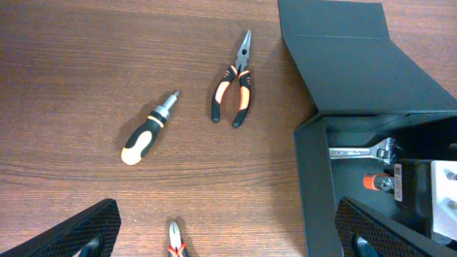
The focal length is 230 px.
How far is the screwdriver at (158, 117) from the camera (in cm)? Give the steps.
Physical span ≈ 12.1 cm
Edges: (125, 162), (178, 91)
Span in pixels = √((178 - 125)² + (162 - 91)²) = 89 px
Distance from the camera = focal length · physical span / span in pixels = 230 · 12.1 / 89 = 31.3 cm
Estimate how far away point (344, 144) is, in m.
0.35
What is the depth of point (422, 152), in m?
0.34
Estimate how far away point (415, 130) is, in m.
0.35
